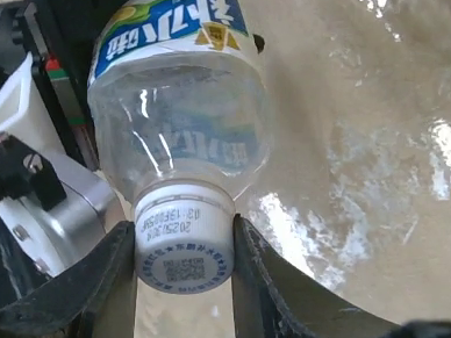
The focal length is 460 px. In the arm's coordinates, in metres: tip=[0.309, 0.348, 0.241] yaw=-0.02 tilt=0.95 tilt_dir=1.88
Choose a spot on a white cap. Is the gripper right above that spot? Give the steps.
White cap: pixel (184, 218)
Going straight down, the gripper lands at: (309, 193)
Error right in the picture ~ 0.009 m (as if seen from straight overhead; perspective puts the point's pixel left of the landing spot)
Error up in the picture ~ 0.004 m
Picture right, in the arm's axes = (cos(yaw), sin(yaw)) = (cos(-0.02), sin(-0.02)) = (1.000, -0.020)
Picture up, in the arm's axes = (-sin(yaw), cos(yaw)) = (0.020, 1.000)
Move = error right * picture right + error up * picture up = 0.009 * (1.000, -0.020) + 0.004 * (0.020, 1.000) = (0.009, 0.004) m
Target = tip + move = (0.309, 0.348) + (0.009, 0.004) = (0.318, 0.352) m
Distance to move = sqrt(0.009**2 + 0.004**2) = 0.010 m
Lined up (within 0.02 m)? 0.010 < 0.02, so yes
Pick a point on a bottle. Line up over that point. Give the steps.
Bottle: pixel (178, 100)
Going straight down, the gripper lands at: (309, 193)
Error right in the picture ~ -0.002 m
Error up in the picture ~ 0.040 m
Picture right, in the arm's axes = (cos(yaw), sin(yaw)) = (cos(-0.02), sin(-0.02)) = (1.000, -0.020)
Picture up, in the arm's axes = (-sin(yaw), cos(yaw)) = (0.020, 1.000)
Move = error right * picture right + error up * picture up = -0.002 * (1.000, -0.020) + 0.040 * (0.020, 1.000) = (-0.001, 0.040) m
Target = tip + move = (0.309, 0.348) + (-0.001, 0.040) = (0.308, 0.388) m
Distance to move = sqrt((-0.001)**2 + 0.040**2) = 0.040 m
Lined up already (within 0.02 m)? 0.040 >= 0.02, so no
